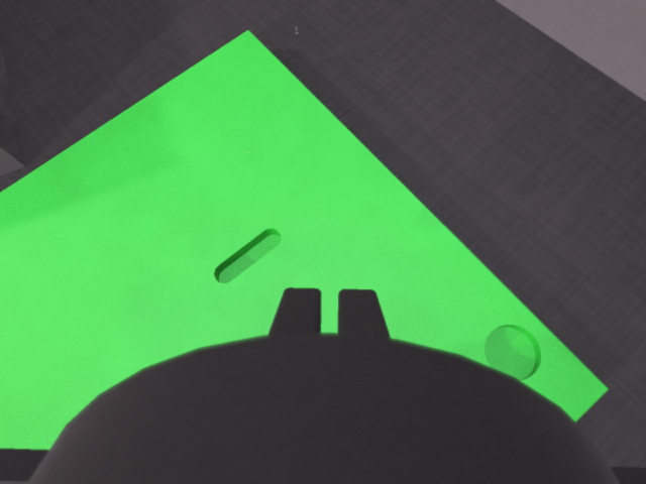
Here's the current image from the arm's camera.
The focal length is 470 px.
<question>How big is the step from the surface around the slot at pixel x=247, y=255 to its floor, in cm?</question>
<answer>Around 0.6 cm.</answer>
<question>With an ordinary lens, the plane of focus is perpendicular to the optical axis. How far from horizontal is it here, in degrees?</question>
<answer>Around 20 degrees.</answer>
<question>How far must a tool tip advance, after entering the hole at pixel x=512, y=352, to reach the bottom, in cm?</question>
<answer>Around 0.4 cm.</answer>
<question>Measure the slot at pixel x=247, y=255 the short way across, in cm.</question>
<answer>Around 0.7 cm.</answer>
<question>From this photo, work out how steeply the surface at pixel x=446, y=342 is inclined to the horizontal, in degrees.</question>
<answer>Around 0 degrees.</answer>
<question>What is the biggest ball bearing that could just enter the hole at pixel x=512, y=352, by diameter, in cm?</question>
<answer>Around 1.6 cm.</answer>
